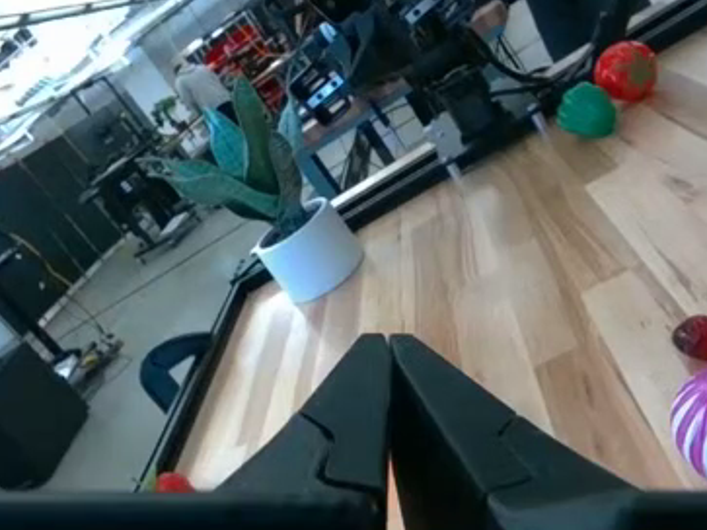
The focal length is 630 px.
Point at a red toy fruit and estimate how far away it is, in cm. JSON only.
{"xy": [628, 73], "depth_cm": 58.0}
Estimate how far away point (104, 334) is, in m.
4.25
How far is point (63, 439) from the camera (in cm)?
331.4
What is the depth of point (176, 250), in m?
5.18
